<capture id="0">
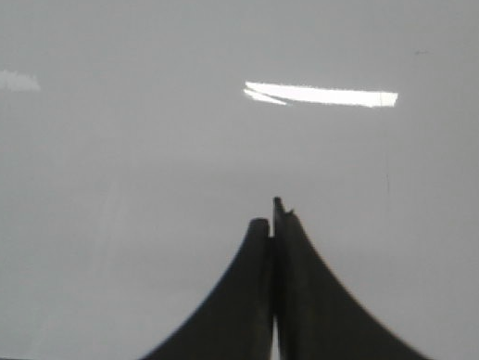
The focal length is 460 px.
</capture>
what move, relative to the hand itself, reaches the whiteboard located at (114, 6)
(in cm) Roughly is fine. left: 12, up: 3, forward: 26
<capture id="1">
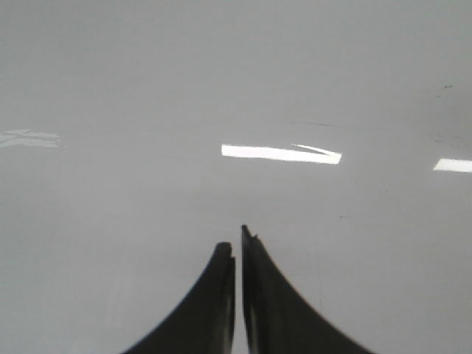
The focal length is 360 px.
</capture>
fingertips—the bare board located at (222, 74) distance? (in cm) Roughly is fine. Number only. 32
